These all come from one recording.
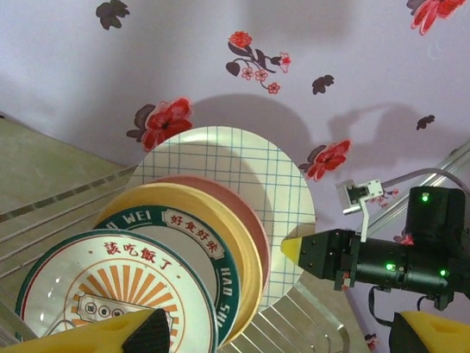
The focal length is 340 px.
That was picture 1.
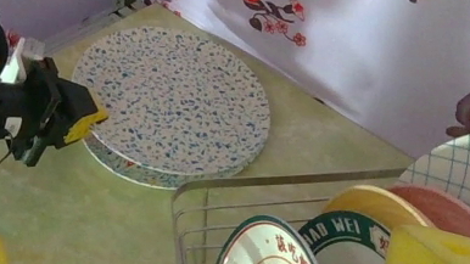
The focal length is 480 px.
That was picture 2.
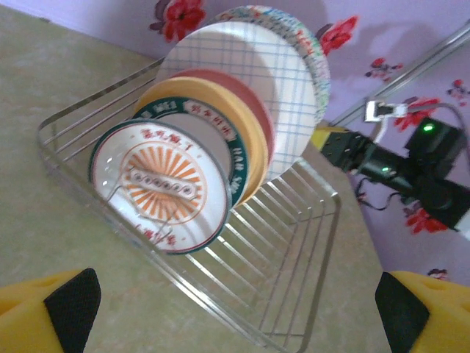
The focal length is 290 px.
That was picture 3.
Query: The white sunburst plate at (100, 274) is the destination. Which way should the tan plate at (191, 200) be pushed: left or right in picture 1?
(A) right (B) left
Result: B
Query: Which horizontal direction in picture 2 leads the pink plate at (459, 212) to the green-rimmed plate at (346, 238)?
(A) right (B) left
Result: B
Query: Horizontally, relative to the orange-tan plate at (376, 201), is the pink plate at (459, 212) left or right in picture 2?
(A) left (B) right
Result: B
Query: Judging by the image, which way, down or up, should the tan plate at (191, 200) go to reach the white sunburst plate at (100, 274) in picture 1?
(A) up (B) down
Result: B
